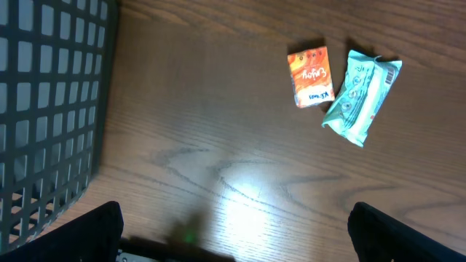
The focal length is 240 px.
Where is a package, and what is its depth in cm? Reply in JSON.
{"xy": [371, 76], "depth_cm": 32.0}
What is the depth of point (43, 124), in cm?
24.8
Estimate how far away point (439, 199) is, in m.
0.365
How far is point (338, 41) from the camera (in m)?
0.337
